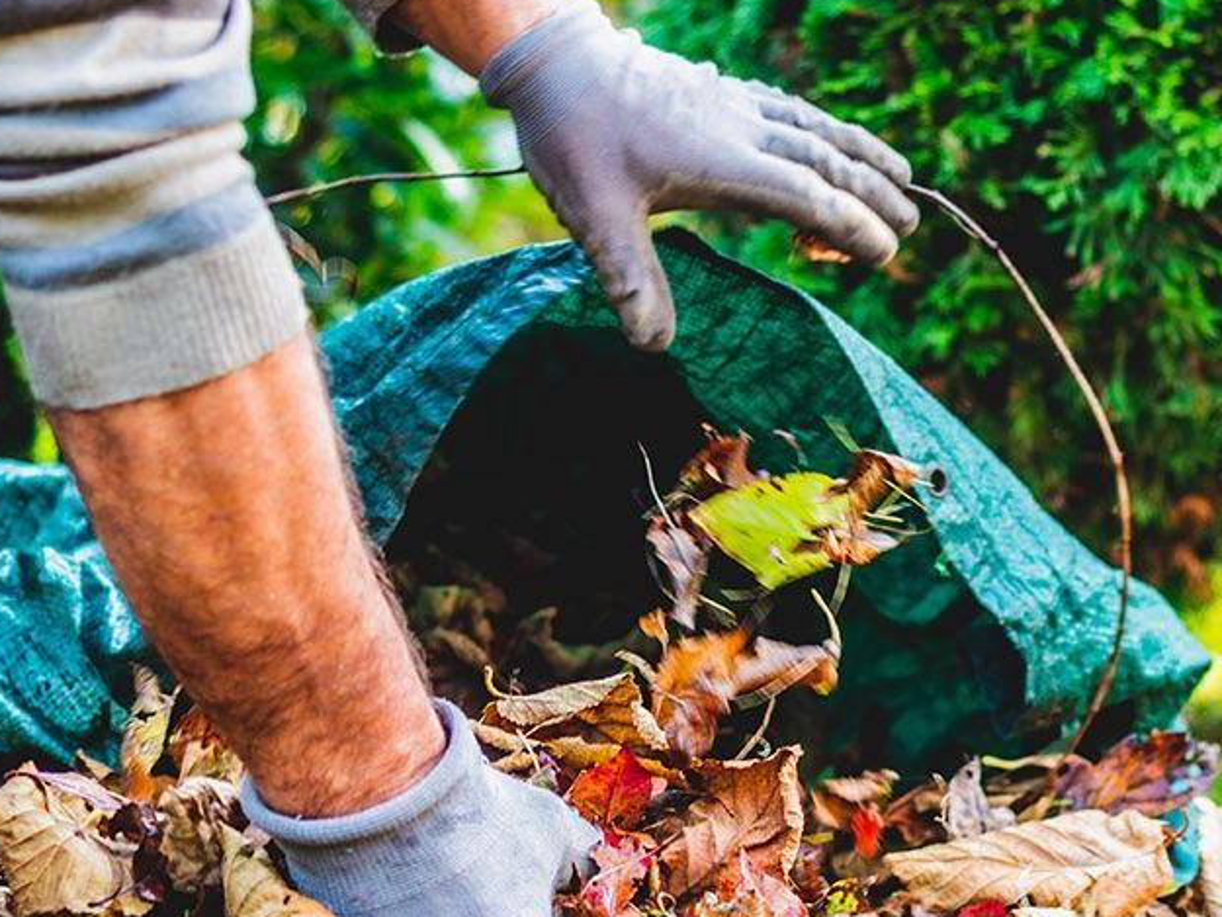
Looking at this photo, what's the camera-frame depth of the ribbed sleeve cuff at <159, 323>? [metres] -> About 1.045 metres
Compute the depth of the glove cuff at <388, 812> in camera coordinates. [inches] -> About 44.8 inches
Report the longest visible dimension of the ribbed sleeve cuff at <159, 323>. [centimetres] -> About 10.1 centimetres
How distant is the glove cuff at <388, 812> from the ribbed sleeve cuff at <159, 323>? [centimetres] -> About 21.8 centimetres
